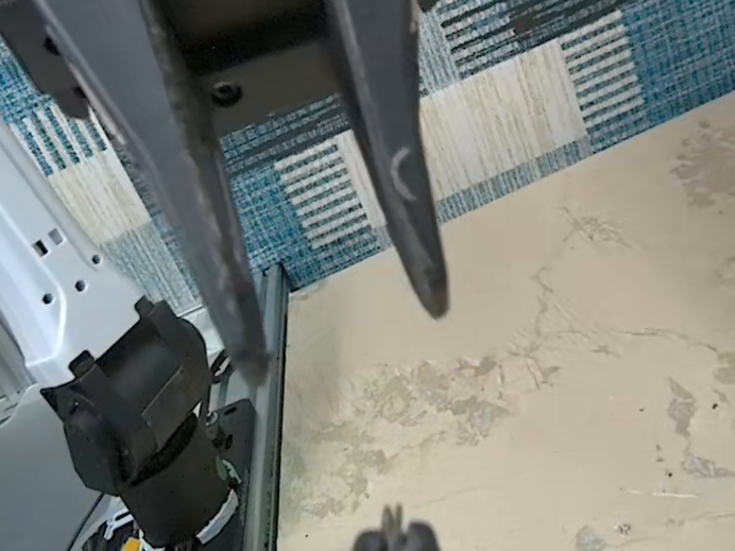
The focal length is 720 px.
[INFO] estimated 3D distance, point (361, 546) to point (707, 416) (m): 0.376
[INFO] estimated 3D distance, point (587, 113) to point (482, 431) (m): 0.406
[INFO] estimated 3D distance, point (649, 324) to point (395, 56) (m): 0.416
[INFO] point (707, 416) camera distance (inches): 16.2
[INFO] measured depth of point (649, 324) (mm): 486
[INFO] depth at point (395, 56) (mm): 118
